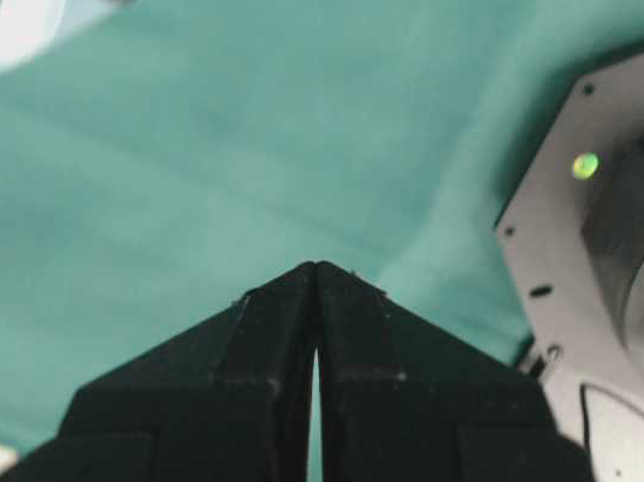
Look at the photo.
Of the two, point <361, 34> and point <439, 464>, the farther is point <361, 34>.
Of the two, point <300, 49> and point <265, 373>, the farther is point <300, 49>.
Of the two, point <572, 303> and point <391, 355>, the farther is point <572, 303>.
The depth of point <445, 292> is 453 millimeters.
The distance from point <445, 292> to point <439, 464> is 381 millimeters.
